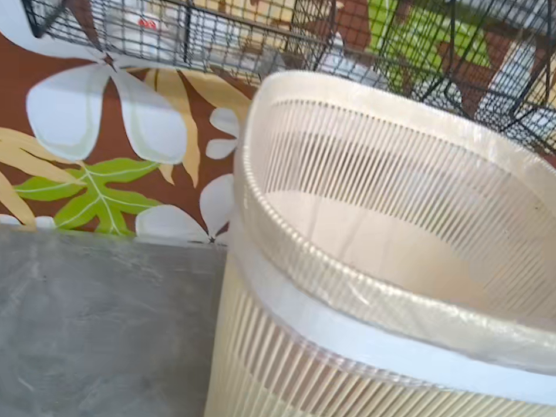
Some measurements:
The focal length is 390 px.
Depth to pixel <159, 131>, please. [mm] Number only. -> 522
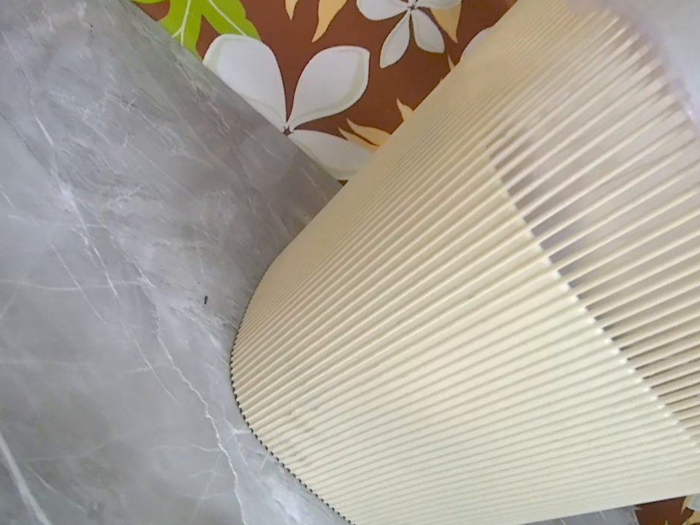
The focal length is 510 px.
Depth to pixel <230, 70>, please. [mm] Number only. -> 549
